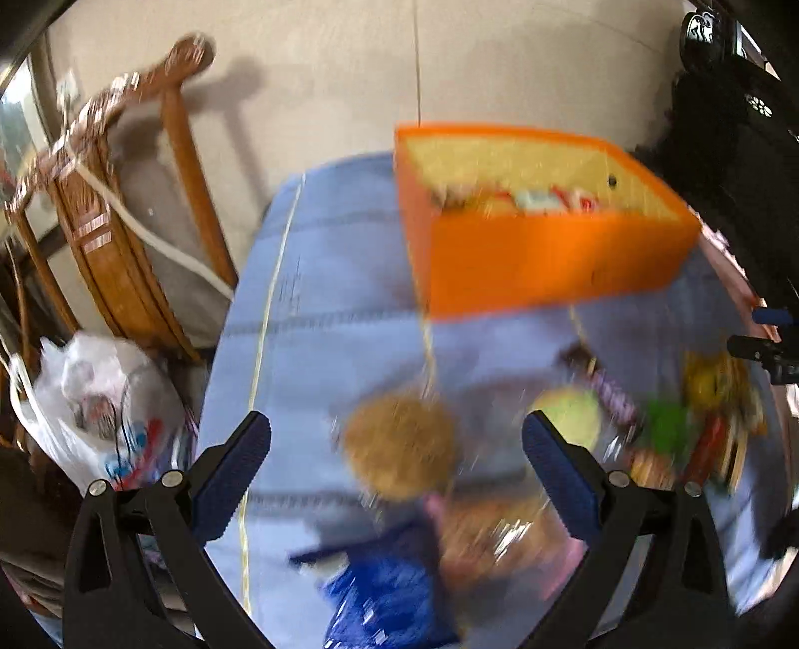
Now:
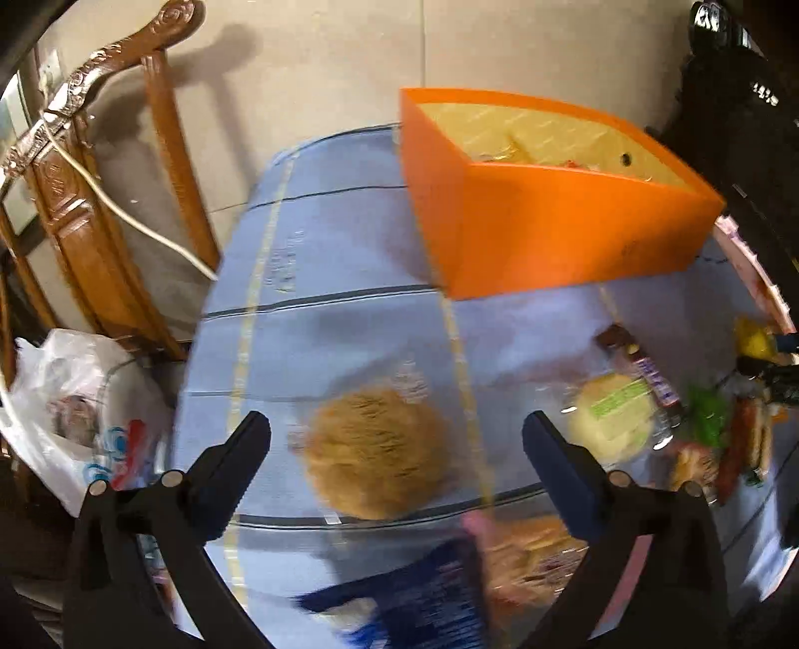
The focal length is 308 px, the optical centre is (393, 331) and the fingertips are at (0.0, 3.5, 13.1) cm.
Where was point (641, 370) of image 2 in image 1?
[598, 386]
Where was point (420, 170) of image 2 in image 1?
[407, 206]
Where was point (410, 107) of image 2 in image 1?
[401, 143]
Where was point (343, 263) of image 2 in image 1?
[341, 286]
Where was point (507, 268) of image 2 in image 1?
[478, 295]
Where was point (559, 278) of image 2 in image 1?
[529, 301]
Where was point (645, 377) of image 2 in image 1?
[602, 392]
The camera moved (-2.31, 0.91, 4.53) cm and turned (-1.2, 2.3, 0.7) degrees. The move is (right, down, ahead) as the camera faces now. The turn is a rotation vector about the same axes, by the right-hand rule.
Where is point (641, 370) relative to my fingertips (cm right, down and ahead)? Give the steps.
In image 1: (598, 386)
Lens distortion: too large to triangulate
Estimated depth: about 17.8 cm
Right of the camera: about 19.1 cm
Down from the camera: about 3.0 cm
Offset = (right, down, depth) - fingertips = (19.1, 3.0, 17.8) - (0.0, 3.5, 13.1) = (19.1, -0.5, 4.7) cm
Would the fingertips close on that exact spot? no
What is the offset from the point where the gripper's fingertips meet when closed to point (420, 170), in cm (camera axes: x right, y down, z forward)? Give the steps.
In image 1: (407, 206)
Lens distortion: too large to triangulate
Estimated depth: about 25.6 cm
Right of the camera: about 2.5 cm
Down from the camera: about -14.8 cm
Offset = (right, down, depth) - fingertips = (2.5, -14.8, 25.6) - (0.0, 3.5, 13.1) = (2.5, -18.3, 12.5) cm
Would the fingertips close on that exact spot? no
